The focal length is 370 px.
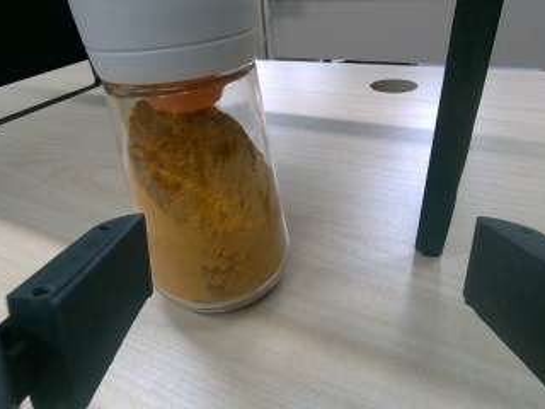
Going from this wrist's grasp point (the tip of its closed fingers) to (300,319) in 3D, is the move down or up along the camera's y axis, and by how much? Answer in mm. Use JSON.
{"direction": "down", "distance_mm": 40}

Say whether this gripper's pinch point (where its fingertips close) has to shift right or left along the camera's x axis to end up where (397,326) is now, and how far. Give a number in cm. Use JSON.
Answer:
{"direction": "right", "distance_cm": 4.0}

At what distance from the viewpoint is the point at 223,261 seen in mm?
139

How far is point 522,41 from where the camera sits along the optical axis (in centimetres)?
122.1

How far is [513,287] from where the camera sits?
0.081 metres

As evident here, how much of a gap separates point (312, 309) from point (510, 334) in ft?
0.267

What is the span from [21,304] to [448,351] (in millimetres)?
133

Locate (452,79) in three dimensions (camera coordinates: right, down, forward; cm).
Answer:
(5.8, -4.0, 11.9)

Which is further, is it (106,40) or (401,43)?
(401,43)

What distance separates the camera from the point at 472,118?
124 mm

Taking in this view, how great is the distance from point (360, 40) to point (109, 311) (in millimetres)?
1605

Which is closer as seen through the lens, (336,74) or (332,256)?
(332,256)

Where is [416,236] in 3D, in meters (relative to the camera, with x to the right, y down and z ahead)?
(0.067, 0.015, 0.173)

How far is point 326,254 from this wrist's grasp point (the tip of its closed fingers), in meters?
0.073

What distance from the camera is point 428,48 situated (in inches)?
53.98

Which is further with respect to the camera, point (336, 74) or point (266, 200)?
point (336, 74)

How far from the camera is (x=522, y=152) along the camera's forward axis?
253 millimetres

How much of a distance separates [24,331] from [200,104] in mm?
78

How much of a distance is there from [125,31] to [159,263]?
3.27 inches

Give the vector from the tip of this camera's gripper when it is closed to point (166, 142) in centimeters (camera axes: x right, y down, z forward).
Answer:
(-4.3, -2.7, 0.8)

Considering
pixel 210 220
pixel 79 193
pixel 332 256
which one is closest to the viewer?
pixel 210 220

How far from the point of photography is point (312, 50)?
160.6cm

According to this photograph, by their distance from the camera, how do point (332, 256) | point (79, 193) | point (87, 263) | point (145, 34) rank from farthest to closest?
point (79, 193) > point (332, 256) > point (145, 34) > point (87, 263)

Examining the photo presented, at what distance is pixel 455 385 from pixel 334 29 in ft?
5.248

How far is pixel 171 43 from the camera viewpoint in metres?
0.103

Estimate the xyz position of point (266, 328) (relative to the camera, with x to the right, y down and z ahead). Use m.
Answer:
(-0.002, 0.049, 0.148)

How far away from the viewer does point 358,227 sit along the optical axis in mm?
196
